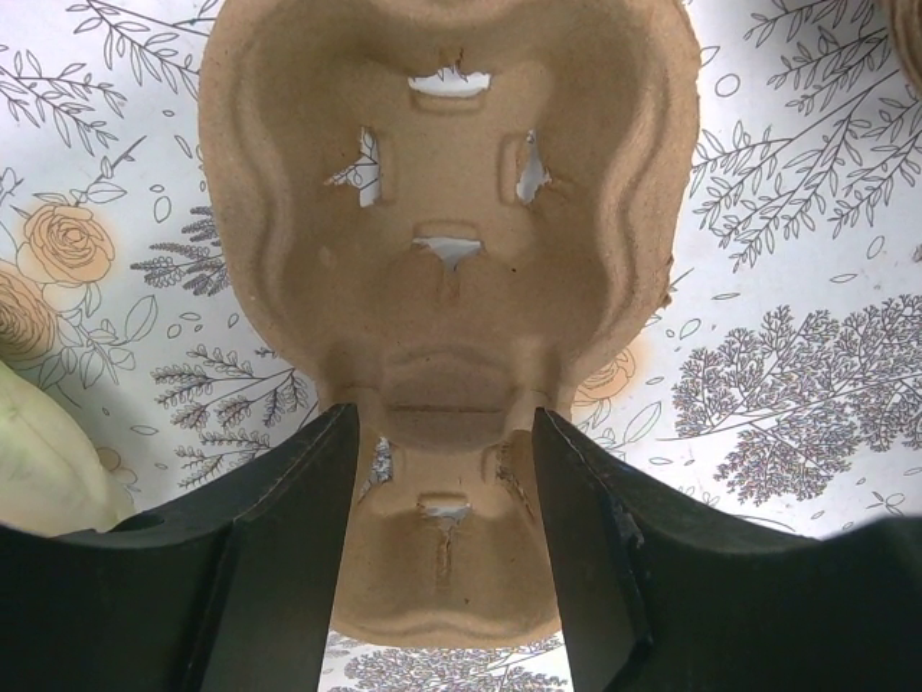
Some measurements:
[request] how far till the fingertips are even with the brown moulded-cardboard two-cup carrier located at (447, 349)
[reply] Ignoring sideways offset, the brown moulded-cardboard two-cup carrier located at (447, 349) is ahead of the fingertips along the gripper's axis by 1.1 centimeters.
